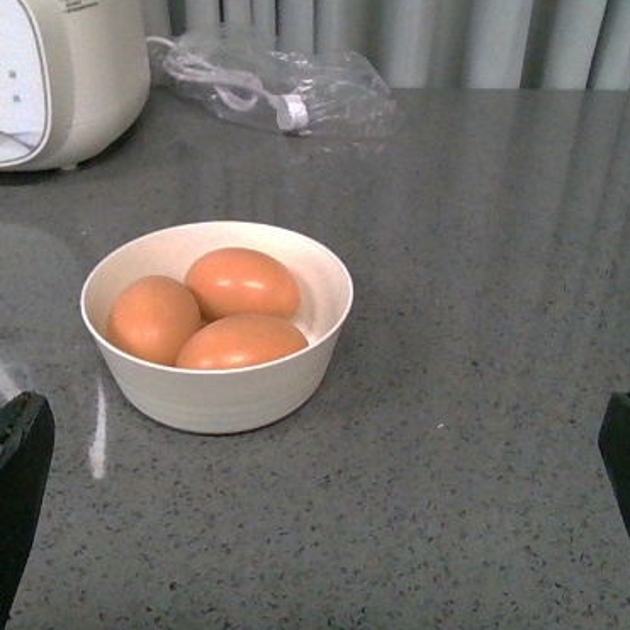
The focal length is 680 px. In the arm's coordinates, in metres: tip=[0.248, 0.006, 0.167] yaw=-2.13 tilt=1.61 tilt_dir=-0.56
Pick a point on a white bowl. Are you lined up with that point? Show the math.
White bowl: pixel (241, 399)
Spot straight below the gripper: below the picture
Offset right in the picture: about -0.018 m
Offset up in the picture: about 0.128 m
Picture right, in the arm's axes = (cos(yaw), sin(yaw)) = (cos(-2.13), sin(-2.13)) = (-0.531, -0.848)
Picture up, in the arm's axes = (-sin(yaw), cos(yaw)) = (0.848, -0.531)
Move = offset right * picture right + offset up * picture up = -0.018 * (-0.531, -0.848) + 0.128 * (0.848, -0.531) = (0.118, -0.053) m
Target = tip + move = (0.248, 0.006) + (0.118, -0.053) = (0.366, -0.047) m
Length of the move = sqrt(0.118^2 + (-0.053)^2) = 0.129 m
Lined up (within 0.02 m)? 0.129 >= 0.02, so no
